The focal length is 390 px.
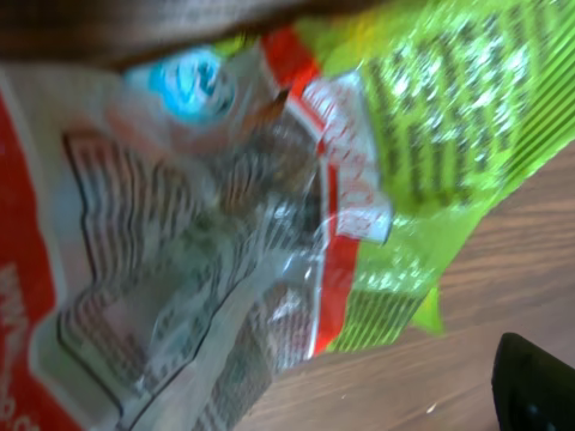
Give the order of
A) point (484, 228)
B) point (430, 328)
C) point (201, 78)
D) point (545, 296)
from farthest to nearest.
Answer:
point (545, 296), point (430, 328), point (484, 228), point (201, 78)

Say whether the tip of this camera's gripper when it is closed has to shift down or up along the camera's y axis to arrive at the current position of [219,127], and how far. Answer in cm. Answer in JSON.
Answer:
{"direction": "up", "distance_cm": 5.7}

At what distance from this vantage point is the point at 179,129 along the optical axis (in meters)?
0.10

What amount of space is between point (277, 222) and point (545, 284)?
0.712 feet

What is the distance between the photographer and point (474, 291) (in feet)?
0.70

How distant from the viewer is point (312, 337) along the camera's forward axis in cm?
13.2

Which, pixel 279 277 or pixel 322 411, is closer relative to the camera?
pixel 279 277

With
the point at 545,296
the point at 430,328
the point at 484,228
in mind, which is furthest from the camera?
the point at 545,296

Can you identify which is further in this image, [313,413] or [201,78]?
[313,413]

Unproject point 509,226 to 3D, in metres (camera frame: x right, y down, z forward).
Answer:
(0.114, 0.006, 0.192)

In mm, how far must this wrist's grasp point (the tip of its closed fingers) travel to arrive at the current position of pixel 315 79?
73

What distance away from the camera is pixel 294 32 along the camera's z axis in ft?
0.34

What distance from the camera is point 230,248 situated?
0.351 ft

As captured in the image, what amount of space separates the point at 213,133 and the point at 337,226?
0.05 meters

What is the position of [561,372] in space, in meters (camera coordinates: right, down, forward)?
(0.051, 0.029, 0.068)

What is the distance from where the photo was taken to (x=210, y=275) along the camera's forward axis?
10.1 centimetres

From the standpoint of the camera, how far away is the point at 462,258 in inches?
7.50

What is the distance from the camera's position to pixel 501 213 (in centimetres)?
18.3

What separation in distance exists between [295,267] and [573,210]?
18.1 cm

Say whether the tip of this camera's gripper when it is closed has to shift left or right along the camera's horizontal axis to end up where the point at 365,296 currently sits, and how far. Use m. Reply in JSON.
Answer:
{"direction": "right", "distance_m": 0.023}

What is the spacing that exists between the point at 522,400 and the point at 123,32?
120 mm

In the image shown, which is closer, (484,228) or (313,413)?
(484,228)

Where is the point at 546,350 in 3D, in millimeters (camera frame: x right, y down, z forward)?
(217, 113, 309)

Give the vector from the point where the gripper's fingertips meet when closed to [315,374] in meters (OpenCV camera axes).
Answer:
(0.009, 0.046, 0.101)

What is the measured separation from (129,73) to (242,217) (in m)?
0.05

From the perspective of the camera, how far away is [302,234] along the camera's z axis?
0.405 feet

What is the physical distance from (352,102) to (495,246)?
0.13m
